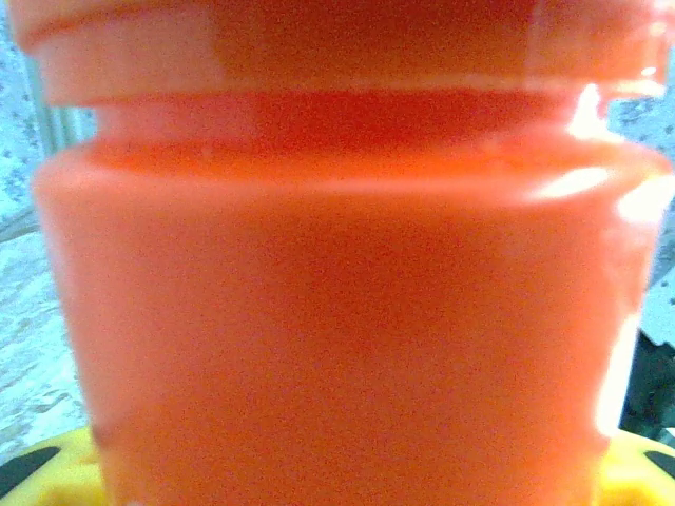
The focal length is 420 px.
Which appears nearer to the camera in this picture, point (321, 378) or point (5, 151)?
point (321, 378)

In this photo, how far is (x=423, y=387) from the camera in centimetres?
5.0

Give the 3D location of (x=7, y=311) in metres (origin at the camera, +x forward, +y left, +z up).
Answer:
(0.441, 0.361, -0.062)

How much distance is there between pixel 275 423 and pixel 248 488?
0.036 feet

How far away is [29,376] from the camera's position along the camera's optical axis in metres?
0.383

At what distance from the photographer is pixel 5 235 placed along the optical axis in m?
0.548

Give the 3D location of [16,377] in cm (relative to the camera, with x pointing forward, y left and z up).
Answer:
(38.0, 30.3, -11.5)

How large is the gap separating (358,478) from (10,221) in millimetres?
712

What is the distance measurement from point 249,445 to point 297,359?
1.4cm

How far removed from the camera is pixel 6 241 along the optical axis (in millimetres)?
536

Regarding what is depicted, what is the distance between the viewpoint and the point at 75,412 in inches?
14.25

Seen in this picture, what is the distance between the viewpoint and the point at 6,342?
1.343 feet

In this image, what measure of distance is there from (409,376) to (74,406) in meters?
0.422

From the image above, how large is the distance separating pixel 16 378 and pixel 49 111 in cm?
41.9

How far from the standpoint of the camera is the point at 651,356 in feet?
1.199

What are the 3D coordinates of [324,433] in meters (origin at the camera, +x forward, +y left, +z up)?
(0.051, 0.002, -0.022)

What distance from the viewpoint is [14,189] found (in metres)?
0.590

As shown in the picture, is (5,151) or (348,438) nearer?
(348,438)

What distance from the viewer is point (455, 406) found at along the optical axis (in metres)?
0.051

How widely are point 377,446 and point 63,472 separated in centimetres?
4.6

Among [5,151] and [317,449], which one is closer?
[317,449]
